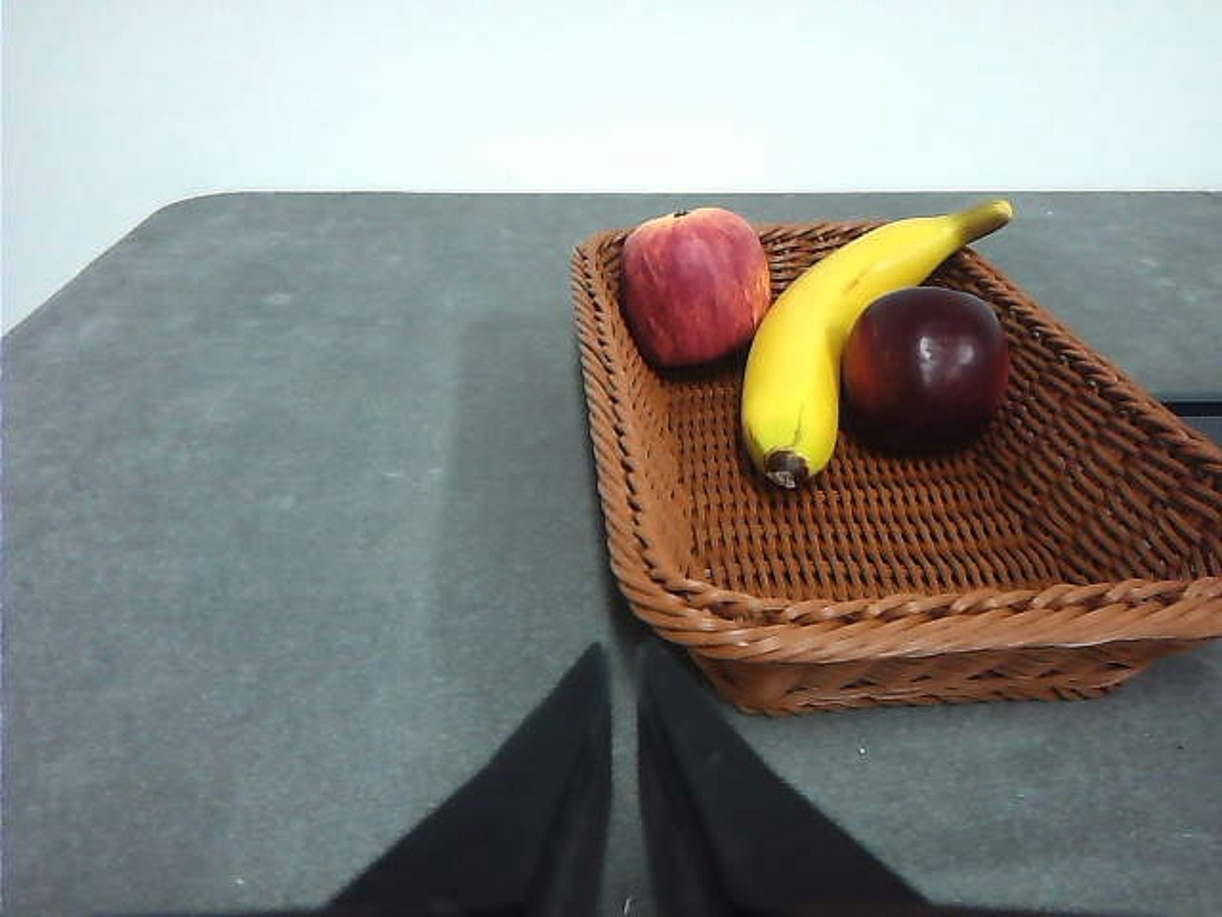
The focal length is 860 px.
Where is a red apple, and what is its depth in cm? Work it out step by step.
Location: (694, 283)
Edge pixels: (677, 215), (713, 359)
Size in pixels = √((713 − 677)² + (359 − 215)²) = 148 px
Real size ≈ 6.7 cm
Distance from the camera = focal length × real size ÷ size in pixels = 860 × 6.7 ÷ 148 = 38.9 cm
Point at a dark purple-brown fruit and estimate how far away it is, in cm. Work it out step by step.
Location: (923, 365)
Edge pixels: (925, 287), (925, 451)
Size in pixels = 451 − 287 = 164 px
Real size ≈ 6.5 cm
Distance from the camera = focal length × real size ÷ size in pixels = 860 × 6.5 ÷ 164 = 34.1 cm
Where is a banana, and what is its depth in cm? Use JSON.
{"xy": [825, 331], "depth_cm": 37.2}
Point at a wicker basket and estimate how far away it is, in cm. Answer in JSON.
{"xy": [1068, 593], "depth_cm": 21.6}
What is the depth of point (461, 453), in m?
0.38
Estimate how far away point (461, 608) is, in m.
0.30
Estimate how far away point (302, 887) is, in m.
0.21
